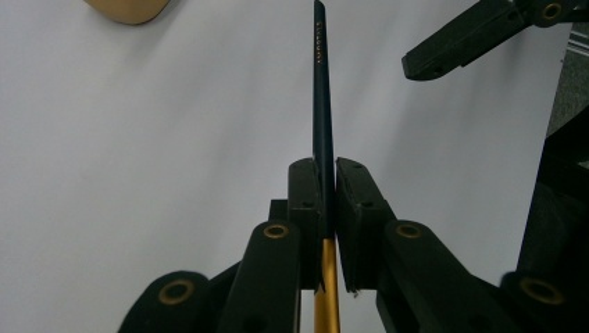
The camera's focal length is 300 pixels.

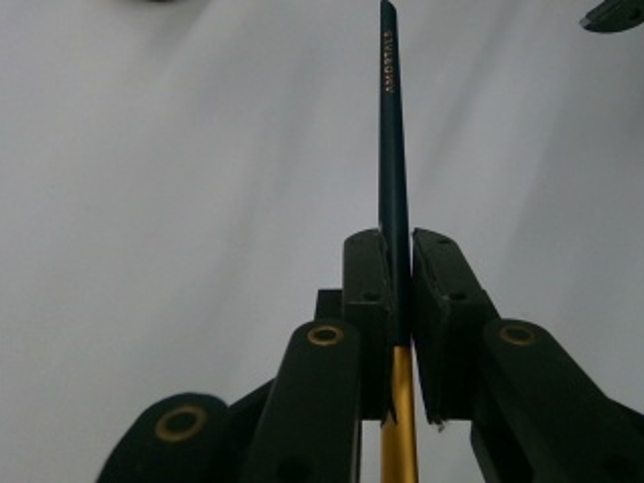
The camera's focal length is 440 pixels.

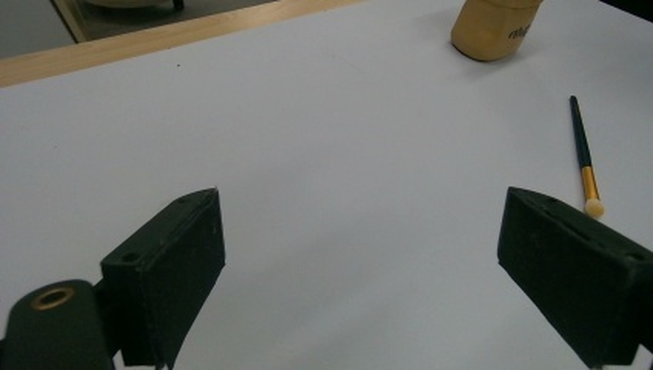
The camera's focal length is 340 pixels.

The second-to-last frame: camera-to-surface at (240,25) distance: 248 mm
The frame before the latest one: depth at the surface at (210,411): 59 mm
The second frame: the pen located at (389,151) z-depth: 98 mm
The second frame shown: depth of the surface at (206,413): 58 mm
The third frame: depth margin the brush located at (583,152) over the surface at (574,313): 216 mm
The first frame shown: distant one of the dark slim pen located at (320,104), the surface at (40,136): the surface at (40,136)
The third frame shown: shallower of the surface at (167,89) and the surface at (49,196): the surface at (49,196)
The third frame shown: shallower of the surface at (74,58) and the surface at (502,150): the surface at (502,150)
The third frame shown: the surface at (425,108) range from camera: 322 mm
